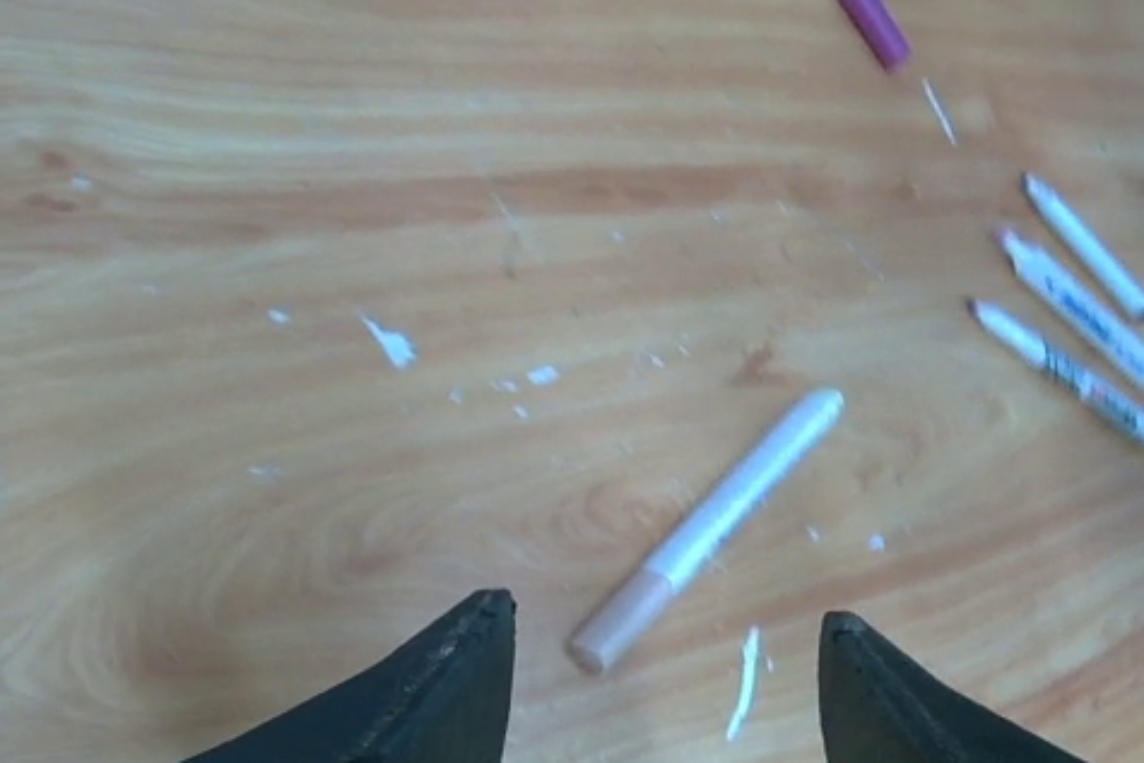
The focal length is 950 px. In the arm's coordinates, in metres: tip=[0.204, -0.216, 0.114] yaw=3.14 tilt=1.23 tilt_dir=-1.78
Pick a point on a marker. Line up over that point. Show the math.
Marker: pixel (1019, 338)
Where the gripper would land: (462, 685)
Offset right in the picture ~ 0.204 m
Offset up in the picture ~ 0.146 m
Picture right, in the arm's axes = (cos(yaw), sin(yaw)) = (cos(3.14), sin(3.14)) = (-1.000, 0.002)
Picture up, in the arm's axes = (-sin(yaw), cos(yaw)) = (-0.002, -1.000)
Move = offset right * picture right + offset up * picture up = 0.204 * (-1.000, 0.002) + 0.146 * (-0.002, -1.000) = (-0.204, -0.146) m
New position = tip + move = (0.204, -0.216) + (-0.204, -0.146) = (0.000, -0.362) m
Distance to move = sqrt((-0.204)**2 + (-0.146)**2) = 0.251 m
Already lined up (within 0.02 m)? 0.251 >= 0.02, so no
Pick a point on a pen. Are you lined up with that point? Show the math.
Pen: pixel (1056, 213)
Where the gripper would land: (462, 685)
Offset right in the picture ~ 0.232 m
Offset up in the picture ~ 0.210 m
Picture right, in the arm's axes = (cos(yaw), sin(yaw)) = (cos(3.14), sin(3.14)) = (-1.000, 0.002)
Picture up, in the arm's axes = (-sin(yaw), cos(yaw)) = (-0.002, -1.000)
Move = offset right * picture right + offset up * picture up = 0.232 * (-1.000, 0.002) + 0.210 * (-0.002, -1.000) = (-0.232, -0.210) m
New position = tip + move = (0.204, -0.216) + (-0.232, -0.210) = (-0.028, -0.426) m
Distance to move = sqrt((-0.232)**2 + (-0.210)**2) = 0.313 m
Lined up (within 0.02 m)? 0.313 >= 0.02, so no
